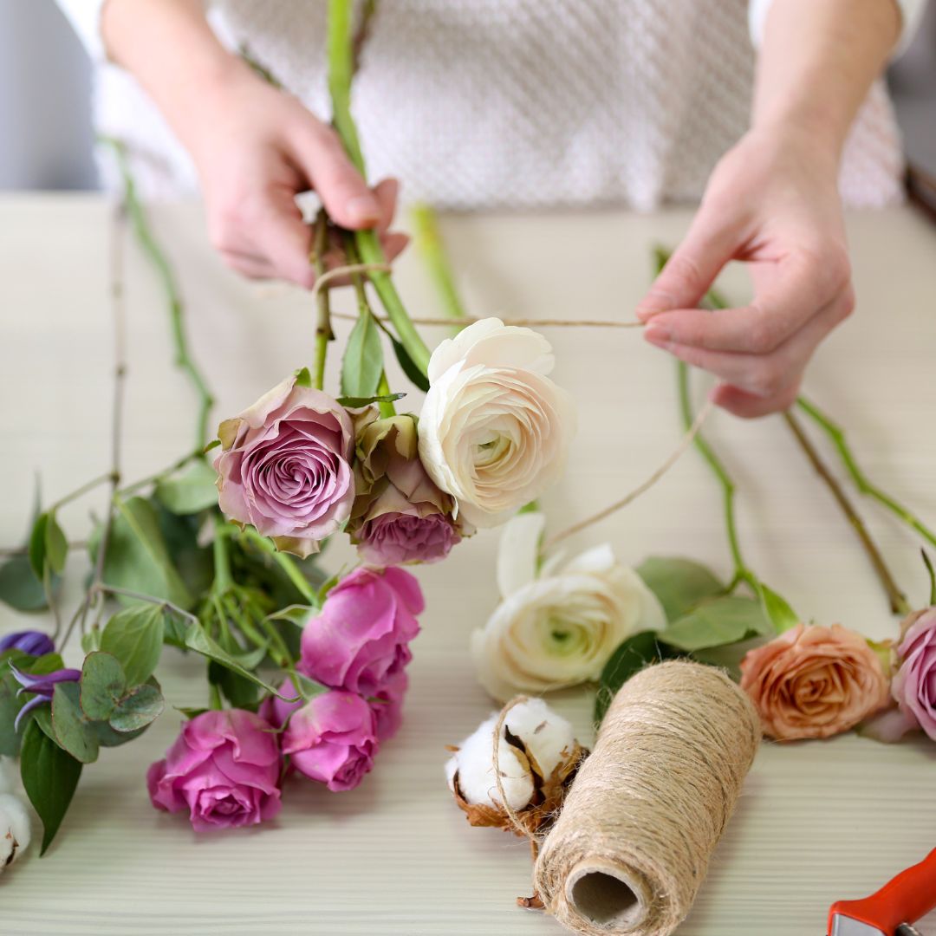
> For the spot at (800, 127) and the cotton boll husk located at (484, 770), how much farther from the camera is the first (mm)?
~214 mm
> What is the direct line distance between the cardboard spool core located at (605, 897) and the green flower stem located at (171, 295) (mm)?
~553 mm
> What's the distance from my viewpoint to the cream ranunculus flower located at (494, 419) (mm)?
~614 mm
> What's the range from the camera to the green flower stem located at (171, 295) (mm)?
~1036 mm
> Estimate the camera's range to the spot at (723, 209). In mm, please.
~813 mm
> Is the spot at (884, 711) nearer to the camera than the cardboard spool core located at (605, 897), or the other way round?
the cardboard spool core located at (605, 897)
